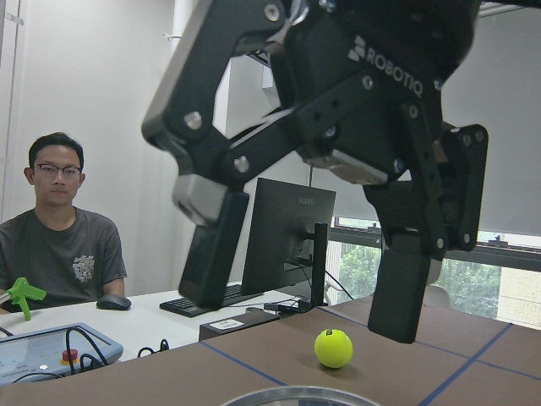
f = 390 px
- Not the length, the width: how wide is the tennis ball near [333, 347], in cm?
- 6.7 cm
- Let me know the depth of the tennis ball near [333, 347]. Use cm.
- 68.9 cm
